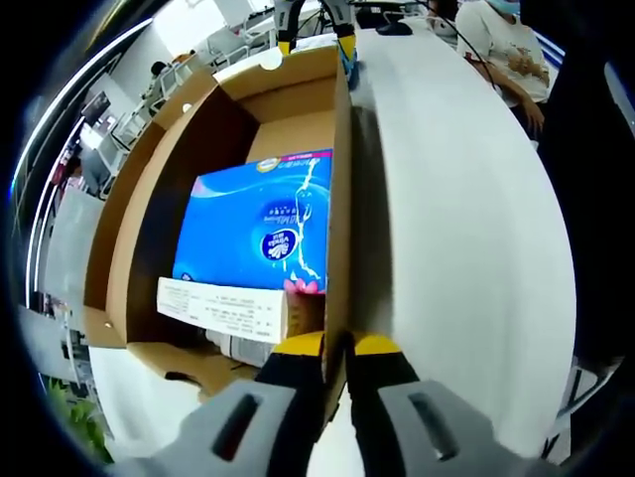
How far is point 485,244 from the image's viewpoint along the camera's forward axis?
5.77 inches

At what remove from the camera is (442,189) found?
0.17m

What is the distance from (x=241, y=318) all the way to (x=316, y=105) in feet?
0.81

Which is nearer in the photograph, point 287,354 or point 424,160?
point 287,354

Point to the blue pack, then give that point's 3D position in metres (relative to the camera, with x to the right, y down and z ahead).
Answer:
(260, 224), at (-0.043, -0.011, 0.122)

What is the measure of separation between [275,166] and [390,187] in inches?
4.10

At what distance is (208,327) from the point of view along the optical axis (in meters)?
0.10

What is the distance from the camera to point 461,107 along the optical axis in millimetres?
200

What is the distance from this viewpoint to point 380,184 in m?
0.19

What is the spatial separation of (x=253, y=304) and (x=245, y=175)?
0.09 meters

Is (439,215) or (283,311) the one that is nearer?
(283,311)

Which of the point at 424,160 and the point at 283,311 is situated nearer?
the point at 283,311

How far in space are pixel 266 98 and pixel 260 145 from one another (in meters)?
0.06

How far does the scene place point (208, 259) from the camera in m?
0.13

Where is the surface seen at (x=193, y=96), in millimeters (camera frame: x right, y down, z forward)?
(-191, -201, 191)

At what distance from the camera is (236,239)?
0.12 meters

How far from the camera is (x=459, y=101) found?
0.669ft

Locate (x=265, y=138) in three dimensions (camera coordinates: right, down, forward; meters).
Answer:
(-0.085, -0.133, 0.236)

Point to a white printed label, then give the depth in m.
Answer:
(220, 310), 0.104 m
